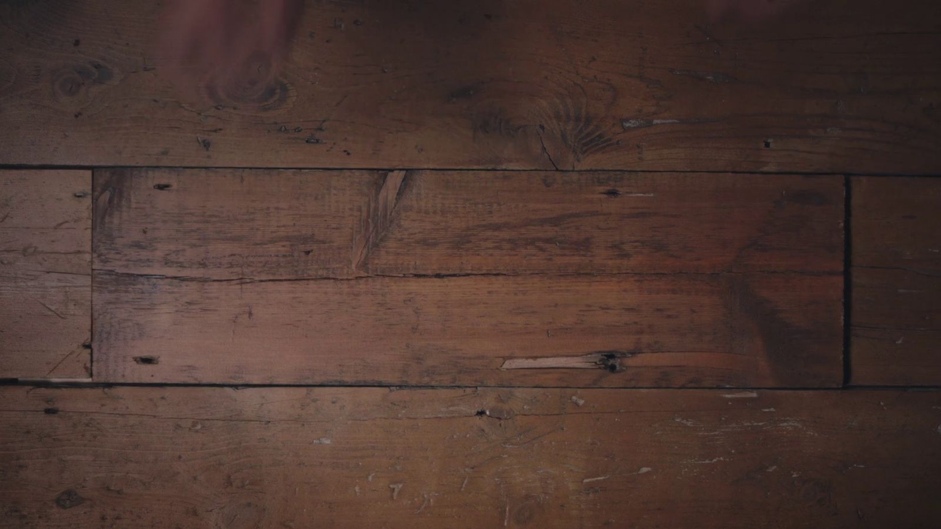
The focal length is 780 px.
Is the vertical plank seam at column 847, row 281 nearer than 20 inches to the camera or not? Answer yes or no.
No

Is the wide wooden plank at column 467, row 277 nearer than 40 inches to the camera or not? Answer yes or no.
Yes

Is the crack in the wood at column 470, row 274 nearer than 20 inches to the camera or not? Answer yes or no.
No

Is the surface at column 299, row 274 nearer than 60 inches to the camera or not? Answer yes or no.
Yes

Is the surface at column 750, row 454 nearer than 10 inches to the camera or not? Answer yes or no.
No

